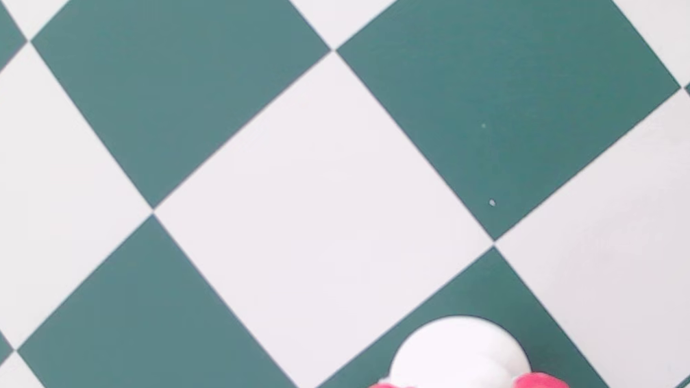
How far away does pixel <461, 216> sit from the point where this was shot?
[a] 6.6 centimetres
[b] 12.3 centimetres
[c] 3.5 centimetres
[d] 23.1 centimetres
Answer:
b
Estimate the real-world distance between pixel <56, 360> and pixel <570, 45>.
[a] 9.8 centimetres
[b] 17.9 centimetres
Answer:
a
Depth to pixel <190, 123>, please.
[a] 6.2 centimetres
[b] 12.6 centimetres
[c] 3.1 centimetres
Answer:
b
In this picture, how far from the camera is pixel <56, 360>?
[a] 13.5 centimetres
[b] 6.6 centimetres
Answer:
a
In three-dimensional space, how far apart are pixel <44, 357> and pixel <595, 133>?
[a] 3.3 centimetres
[b] 5.7 centimetres
[c] 9.7 centimetres
Answer:
c
How far back from the lens is pixel <315, 194>?
[a] 6.2 centimetres
[b] 12.5 centimetres
Answer:
b
Is pixel <570, 45> at less than 9.3 centimetres from the camera?
[a] No
[b] Yes
Answer:
a
How far away does pixel <595, 133> sit from the point where this was shot?
[a] 24.5 centimetres
[b] 50.3 centimetres
[c] 11.9 centimetres
Answer:
c
